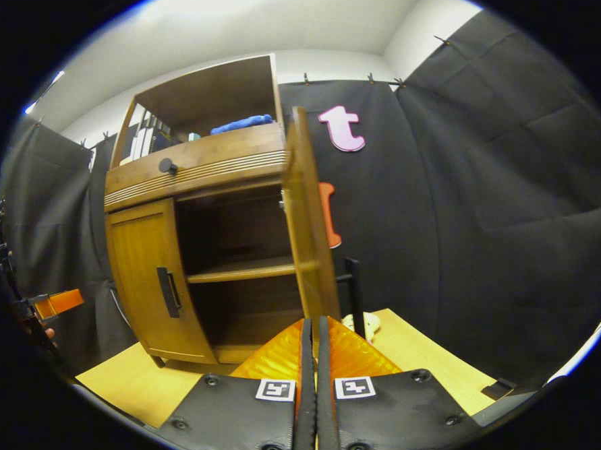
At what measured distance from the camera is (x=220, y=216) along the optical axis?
74.1 centimetres

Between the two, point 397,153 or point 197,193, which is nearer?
point 197,193

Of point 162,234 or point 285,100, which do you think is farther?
point 285,100

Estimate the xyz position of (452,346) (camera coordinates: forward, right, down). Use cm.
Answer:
(65.6, 69.6, 64.1)

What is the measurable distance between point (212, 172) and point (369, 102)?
916 millimetres

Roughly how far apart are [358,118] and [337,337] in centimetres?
101.3

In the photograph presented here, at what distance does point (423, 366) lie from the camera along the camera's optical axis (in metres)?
0.321

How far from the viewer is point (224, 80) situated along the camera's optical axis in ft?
1.809

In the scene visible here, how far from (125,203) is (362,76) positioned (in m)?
1.310

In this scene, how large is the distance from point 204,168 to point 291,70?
3.272 ft

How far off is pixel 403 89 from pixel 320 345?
1.358 meters

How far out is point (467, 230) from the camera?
683 millimetres

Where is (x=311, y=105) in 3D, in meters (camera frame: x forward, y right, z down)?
(0.854, 0.046, -0.625)

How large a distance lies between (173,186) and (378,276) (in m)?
0.774

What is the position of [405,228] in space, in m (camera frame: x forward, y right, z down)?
(0.815, 0.429, 0.014)

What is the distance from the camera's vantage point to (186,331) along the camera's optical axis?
0.397 m

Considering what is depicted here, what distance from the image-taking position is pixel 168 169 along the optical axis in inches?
14.56

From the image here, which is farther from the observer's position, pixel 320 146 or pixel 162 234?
pixel 320 146

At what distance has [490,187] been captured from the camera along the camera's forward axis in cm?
57.1

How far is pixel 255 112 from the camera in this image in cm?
78.0

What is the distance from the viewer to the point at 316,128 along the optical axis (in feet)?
2.754
